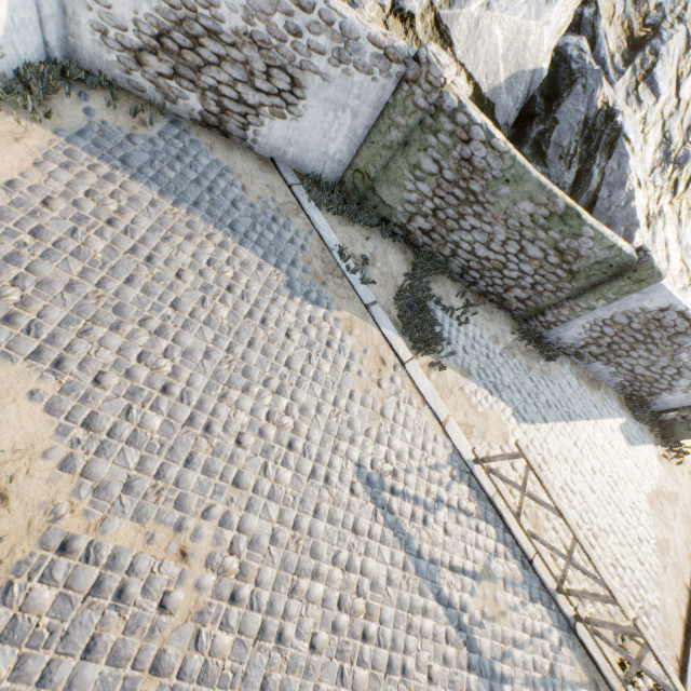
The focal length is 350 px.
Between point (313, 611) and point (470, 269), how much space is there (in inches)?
311

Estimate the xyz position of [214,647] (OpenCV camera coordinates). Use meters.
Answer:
(-1.54, 3.55, 4.07)

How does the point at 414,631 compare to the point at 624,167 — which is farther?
the point at 624,167

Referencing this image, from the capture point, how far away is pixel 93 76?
612 cm

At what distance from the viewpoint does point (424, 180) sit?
740cm

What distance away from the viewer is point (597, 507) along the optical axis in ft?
27.8

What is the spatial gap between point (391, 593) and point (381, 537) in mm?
770

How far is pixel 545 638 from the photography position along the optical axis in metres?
6.32

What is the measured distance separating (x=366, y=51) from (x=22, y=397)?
717 centimetres

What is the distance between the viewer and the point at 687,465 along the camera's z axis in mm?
11609

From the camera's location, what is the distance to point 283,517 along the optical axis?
4965mm

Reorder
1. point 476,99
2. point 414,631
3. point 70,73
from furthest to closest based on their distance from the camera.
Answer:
point 476,99
point 70,73
point 414,631

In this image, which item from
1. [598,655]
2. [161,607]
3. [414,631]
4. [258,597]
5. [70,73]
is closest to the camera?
[161,607]

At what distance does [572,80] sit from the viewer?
8.62 meters

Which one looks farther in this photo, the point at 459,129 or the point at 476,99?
the point at 476,99

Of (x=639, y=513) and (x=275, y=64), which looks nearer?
(x=275, y=64)

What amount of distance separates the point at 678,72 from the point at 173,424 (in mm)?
18700

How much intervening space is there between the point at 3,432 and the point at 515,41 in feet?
37.1

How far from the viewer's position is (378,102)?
6.49 m

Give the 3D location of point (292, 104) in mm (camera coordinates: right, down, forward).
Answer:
(-1022, -4616, 6609)

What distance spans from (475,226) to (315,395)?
17.7 feet

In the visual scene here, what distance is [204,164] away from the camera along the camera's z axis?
6.70 m

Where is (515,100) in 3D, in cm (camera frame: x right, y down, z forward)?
(427, -614, 868)
